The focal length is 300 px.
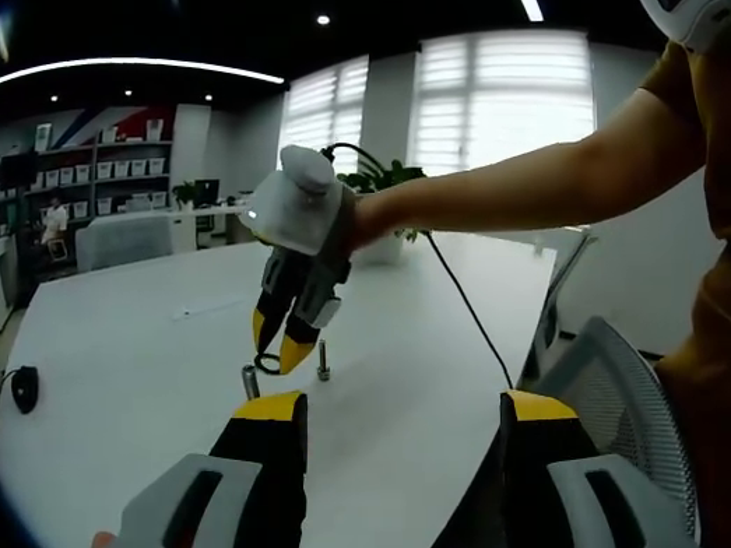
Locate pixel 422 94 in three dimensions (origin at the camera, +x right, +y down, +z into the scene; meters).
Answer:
(0.487, -1.623, 2.281)

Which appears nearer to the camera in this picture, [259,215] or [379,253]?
[259,215]

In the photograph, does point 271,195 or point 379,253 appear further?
point 379,253

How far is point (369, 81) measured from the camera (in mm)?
2562

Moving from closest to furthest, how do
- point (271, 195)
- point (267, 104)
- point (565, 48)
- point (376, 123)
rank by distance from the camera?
point (271, 195), point (565, 48), point (376, 123), point (267, 104)

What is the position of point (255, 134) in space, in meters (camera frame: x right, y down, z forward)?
(-1.715, -2.080, 3.915)

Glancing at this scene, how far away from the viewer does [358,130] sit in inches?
112.37

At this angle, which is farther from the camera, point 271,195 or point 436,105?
point 436,105

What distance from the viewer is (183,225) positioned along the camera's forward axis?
2.082m

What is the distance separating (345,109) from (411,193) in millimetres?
3178

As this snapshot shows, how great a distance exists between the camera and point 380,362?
17.95 inches

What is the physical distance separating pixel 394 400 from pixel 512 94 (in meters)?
2.393

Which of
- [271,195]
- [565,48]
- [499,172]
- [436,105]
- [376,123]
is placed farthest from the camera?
[376,123]

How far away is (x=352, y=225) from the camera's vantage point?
253 millimetres

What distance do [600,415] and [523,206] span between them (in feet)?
0.721

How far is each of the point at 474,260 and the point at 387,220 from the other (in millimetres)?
1100

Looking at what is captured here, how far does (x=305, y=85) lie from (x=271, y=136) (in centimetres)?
85.3

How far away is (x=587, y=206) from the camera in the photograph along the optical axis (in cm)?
20.7

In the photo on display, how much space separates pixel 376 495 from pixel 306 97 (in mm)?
3980

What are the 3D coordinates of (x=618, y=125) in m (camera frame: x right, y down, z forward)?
(0.231, -0.139, 0.171)

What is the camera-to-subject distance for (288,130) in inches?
139.48

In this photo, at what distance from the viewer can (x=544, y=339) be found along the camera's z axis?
964 millimetres

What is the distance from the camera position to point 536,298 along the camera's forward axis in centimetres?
80.0
